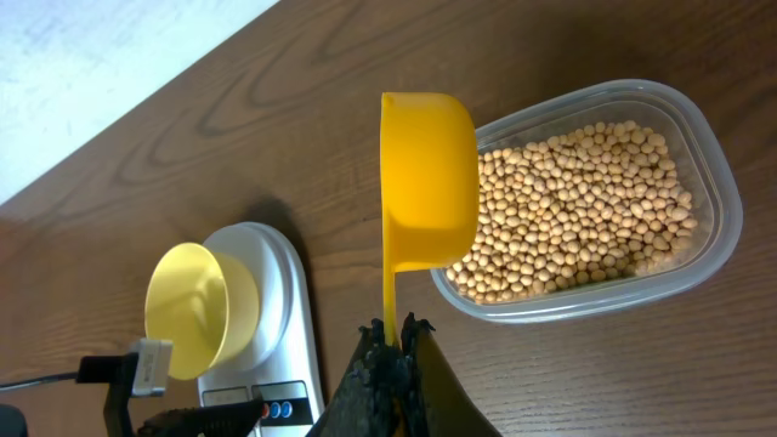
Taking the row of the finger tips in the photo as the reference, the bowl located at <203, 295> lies above it.
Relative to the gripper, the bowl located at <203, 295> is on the left.
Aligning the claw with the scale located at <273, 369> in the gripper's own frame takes 0.104 m left and 0.208 m down.
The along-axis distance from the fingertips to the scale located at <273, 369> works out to 0.198 m.
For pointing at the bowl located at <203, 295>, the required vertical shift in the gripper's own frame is down.
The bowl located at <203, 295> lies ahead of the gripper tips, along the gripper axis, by 0.254 m.
